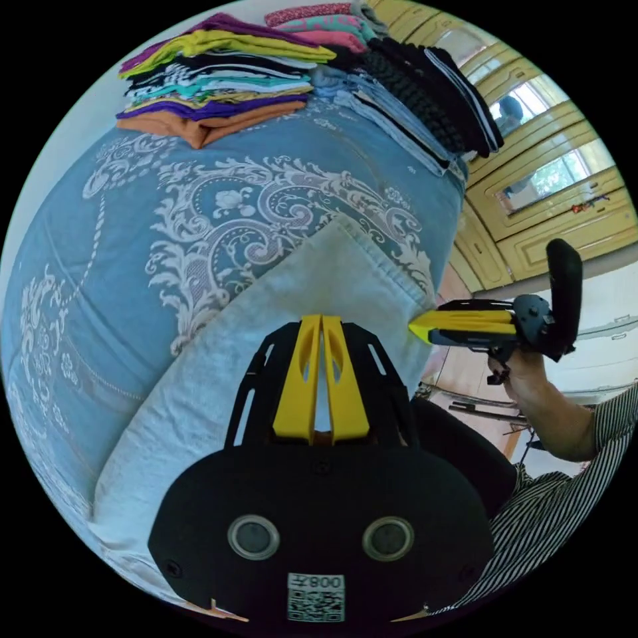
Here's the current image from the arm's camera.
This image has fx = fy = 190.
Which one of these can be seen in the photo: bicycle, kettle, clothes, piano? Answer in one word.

Clothes

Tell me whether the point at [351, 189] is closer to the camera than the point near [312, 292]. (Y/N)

N

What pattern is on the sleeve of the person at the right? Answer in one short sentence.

The sleeve has dark and light stripes.

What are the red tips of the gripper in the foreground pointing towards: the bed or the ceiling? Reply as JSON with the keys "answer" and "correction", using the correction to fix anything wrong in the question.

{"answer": "the bed", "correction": "The gripper's tips are yellow, not red."}

